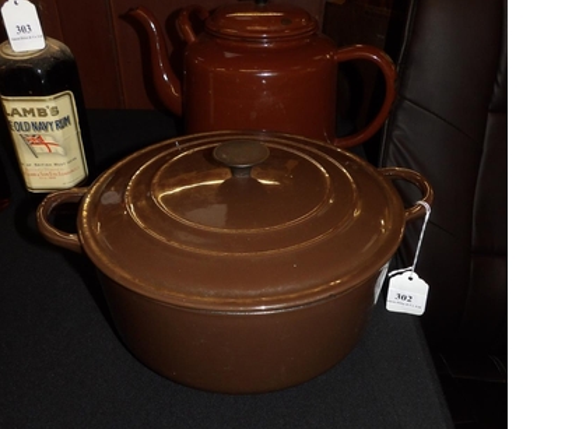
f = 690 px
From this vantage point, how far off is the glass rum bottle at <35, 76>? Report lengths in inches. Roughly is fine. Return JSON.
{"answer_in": 28}

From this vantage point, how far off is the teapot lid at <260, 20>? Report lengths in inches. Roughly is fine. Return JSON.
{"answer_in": 30}

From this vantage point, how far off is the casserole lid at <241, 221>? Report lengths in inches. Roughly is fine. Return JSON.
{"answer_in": 22}

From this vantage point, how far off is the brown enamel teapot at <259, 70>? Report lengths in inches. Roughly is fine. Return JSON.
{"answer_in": 29}

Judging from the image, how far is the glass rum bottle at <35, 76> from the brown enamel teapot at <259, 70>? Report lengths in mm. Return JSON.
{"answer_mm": 229}

